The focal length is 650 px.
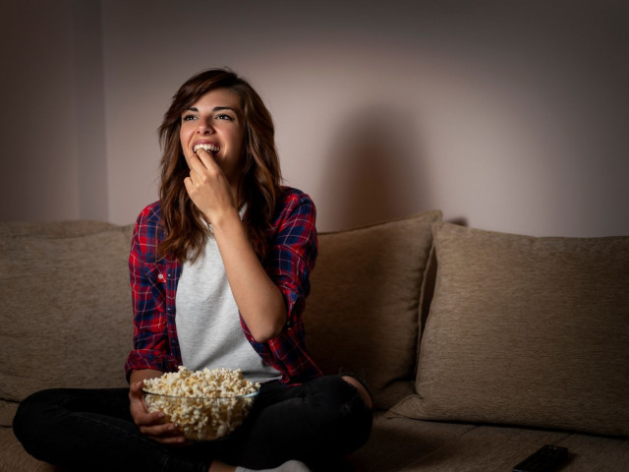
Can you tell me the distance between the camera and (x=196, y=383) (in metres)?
1.17

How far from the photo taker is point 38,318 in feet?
5.62

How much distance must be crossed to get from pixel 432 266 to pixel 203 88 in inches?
37.2

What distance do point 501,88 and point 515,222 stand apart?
0.43 m

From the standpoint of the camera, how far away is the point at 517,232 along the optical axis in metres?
2.05

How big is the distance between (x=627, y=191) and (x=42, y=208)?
202 cm

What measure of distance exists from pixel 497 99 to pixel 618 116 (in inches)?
14.1

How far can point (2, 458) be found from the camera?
4.62ft

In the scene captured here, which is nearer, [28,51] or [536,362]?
[536,362]

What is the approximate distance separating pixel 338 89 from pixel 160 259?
1000 millimetres

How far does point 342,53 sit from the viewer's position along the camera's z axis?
227 cm

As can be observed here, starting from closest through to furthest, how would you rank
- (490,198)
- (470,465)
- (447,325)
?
(470,465) → (447,325) → (490,198)

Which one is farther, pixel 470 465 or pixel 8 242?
pixel 8 242

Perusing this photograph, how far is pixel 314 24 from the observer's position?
90.6 inches

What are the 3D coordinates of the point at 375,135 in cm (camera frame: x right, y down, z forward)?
(21, -35, 225)

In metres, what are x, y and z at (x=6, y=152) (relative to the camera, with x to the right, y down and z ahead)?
(-1.08, -0.29, 2.26)

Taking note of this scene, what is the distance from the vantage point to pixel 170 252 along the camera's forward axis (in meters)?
1.62

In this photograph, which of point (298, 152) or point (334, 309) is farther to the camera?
point (298, 152)

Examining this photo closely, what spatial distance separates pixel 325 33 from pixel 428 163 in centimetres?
59

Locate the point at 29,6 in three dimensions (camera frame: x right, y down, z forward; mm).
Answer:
(-1031, -832, 2340)

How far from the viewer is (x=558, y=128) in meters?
1.99

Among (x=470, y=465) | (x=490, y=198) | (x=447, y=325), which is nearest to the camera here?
(x=470, y=465)

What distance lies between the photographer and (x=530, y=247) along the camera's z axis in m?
1.71
